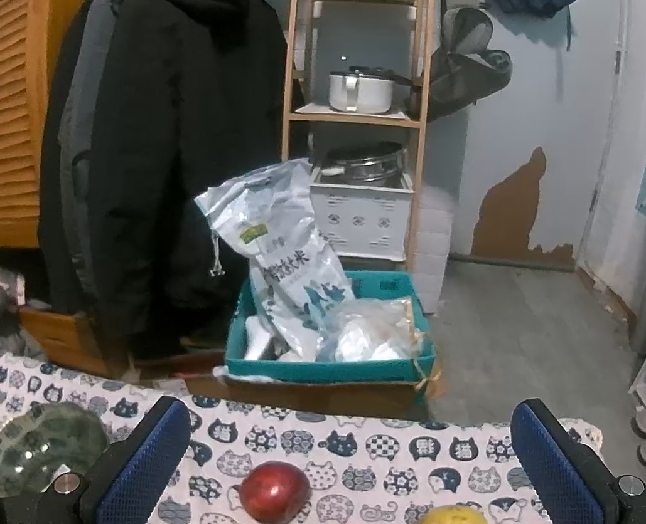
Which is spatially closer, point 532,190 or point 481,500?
point 481,500

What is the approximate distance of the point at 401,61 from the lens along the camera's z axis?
952 millimetres

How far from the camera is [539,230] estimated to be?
1.601 m

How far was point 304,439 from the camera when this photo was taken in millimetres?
431

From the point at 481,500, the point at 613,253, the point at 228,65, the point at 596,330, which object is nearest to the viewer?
the point at 481,500

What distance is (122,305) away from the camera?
2.225 feet

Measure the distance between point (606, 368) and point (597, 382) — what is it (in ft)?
0.323

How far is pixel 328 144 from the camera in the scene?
41.27 inches

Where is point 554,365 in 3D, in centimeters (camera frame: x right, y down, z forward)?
(75.7, 33.1, 107.4)

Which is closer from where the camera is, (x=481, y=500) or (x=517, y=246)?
(x=481, y=500)

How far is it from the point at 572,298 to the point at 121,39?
1.798 metres

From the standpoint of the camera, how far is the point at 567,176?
146.4 cm

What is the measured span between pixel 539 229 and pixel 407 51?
1103mm

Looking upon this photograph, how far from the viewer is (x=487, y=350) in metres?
1.158

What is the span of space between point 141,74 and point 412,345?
658mm

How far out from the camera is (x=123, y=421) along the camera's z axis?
43.8cm

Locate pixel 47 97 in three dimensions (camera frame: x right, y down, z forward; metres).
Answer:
(-0.592, -0.363, 0.618)

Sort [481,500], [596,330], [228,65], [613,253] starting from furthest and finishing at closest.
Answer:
[613,253] > [596,330] > [228,65] > [481,500]

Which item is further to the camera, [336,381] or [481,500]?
[336,381]

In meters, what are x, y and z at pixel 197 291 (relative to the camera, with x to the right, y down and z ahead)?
(-0.253, 0.057, 0.751)

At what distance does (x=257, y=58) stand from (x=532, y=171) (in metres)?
1.260

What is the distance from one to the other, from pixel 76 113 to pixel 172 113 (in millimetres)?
197

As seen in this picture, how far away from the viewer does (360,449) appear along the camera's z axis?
1.395ft
